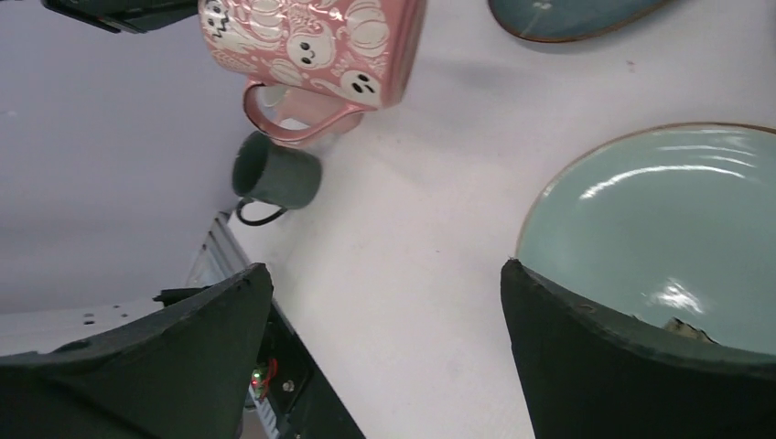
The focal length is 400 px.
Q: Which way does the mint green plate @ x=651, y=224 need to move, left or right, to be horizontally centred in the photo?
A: left
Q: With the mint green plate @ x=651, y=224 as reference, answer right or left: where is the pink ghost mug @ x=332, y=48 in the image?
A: left
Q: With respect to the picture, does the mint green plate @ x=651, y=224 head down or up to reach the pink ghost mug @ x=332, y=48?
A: up
